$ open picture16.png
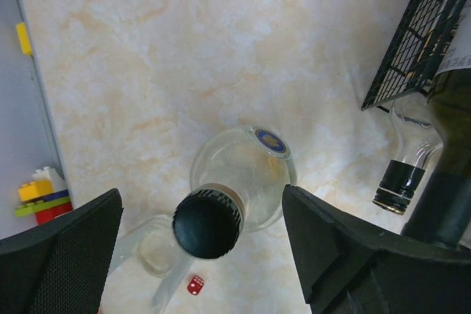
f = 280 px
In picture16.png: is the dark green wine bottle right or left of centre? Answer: right
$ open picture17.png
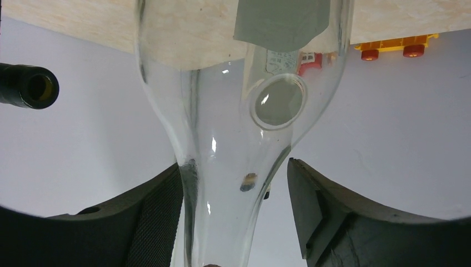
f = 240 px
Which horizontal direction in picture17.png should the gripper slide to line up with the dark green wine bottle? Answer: left
